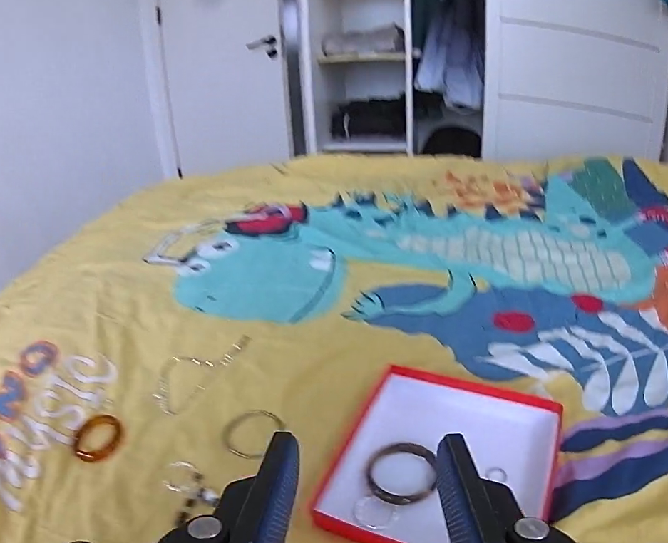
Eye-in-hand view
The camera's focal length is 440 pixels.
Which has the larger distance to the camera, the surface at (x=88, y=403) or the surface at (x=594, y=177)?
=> surface at (x=594, y=177)
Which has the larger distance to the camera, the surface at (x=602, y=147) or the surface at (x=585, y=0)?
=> surface at (x=602, y=147)
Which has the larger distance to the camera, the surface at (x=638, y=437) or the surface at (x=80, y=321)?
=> surface at (x=80, y=321)
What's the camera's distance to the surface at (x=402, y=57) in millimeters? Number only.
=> 1549
